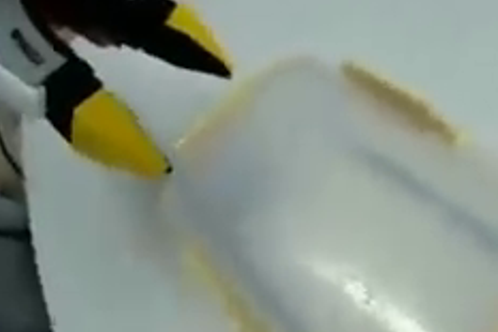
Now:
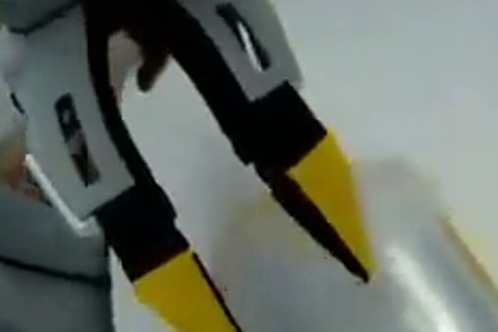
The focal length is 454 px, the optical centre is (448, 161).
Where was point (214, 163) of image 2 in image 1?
hidden
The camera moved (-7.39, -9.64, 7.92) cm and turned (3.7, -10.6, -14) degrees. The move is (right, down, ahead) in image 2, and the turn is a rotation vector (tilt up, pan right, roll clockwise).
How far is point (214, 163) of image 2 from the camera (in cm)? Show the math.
Match in image 1: hidden, so can't triangulate
Estimated depth ≈ 32.0 cm
